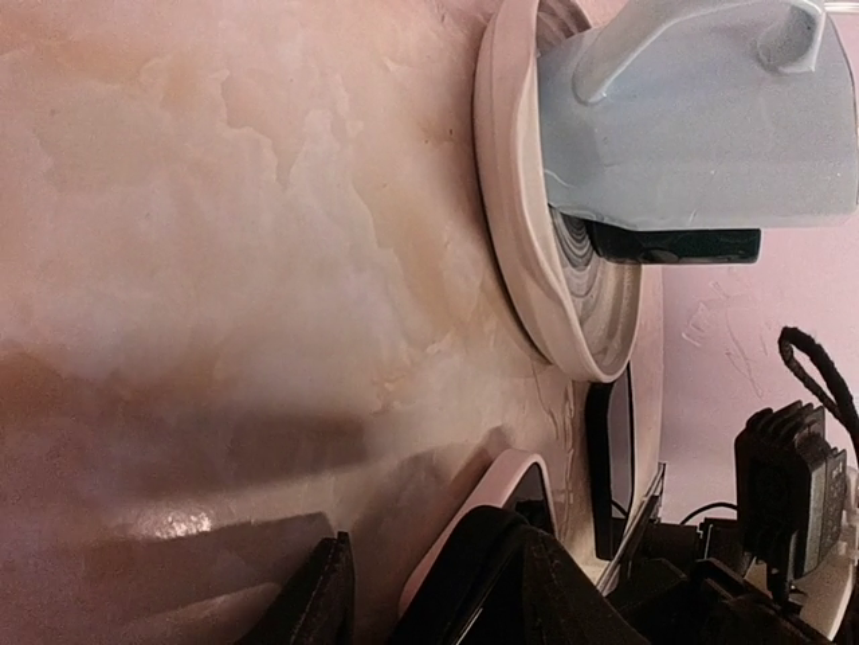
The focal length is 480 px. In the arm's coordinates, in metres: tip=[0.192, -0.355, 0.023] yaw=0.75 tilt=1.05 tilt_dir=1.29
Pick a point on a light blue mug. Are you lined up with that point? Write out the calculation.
Light blue mug: pixel (693, 113)
Where the gripper would land if lowered straight down: (366, 537)
Gap right in the image ≈ 0.049 m
Gap up in the image ≈ 0.106 m
Image right, in the arm's axes = (cos(yaw), sin(yaw)) = (cos(0.75), sin(0.75)) = (0.732, 0.682)
Image up, in the arm's axes = (-sin(yaw), cos(yaw)) = (-0.682, 0.732)
Move = gap right * image right + gap up * image up = 0.049 * (0.732, 0.682) + 0.106 * (-0.682, 0.732) = (-0.036, 0.111) m
Target = tip + move = (0.192, -0.355) + (-0.036, 0.111) = (0.156, -0.244) m
Distance to move = sqrt((-0.036)^2 + 0.111^2) = 0.117 m
Lined up (within 0.02 m)? 0.117 >= 0.02, so no
